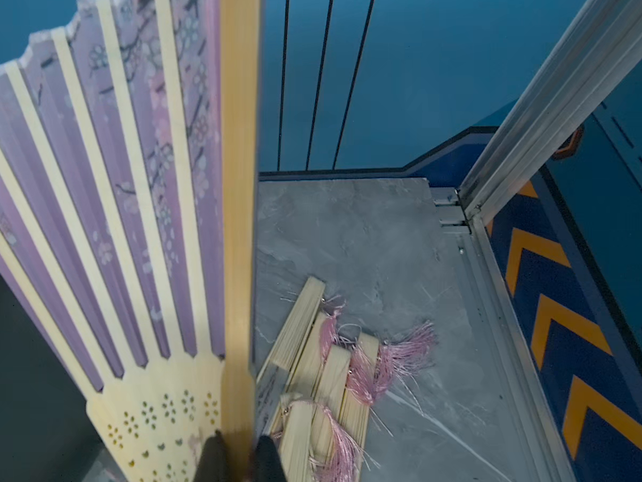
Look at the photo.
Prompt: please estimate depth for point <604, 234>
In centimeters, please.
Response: 40.2 centimeters

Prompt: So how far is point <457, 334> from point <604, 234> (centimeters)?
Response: 15.4 centimeters

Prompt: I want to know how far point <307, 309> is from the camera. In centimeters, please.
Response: 39.8 centimeters

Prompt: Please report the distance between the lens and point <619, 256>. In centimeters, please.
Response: 39.0 centimeters

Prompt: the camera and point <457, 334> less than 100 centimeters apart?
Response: yes

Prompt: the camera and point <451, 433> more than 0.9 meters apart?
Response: no

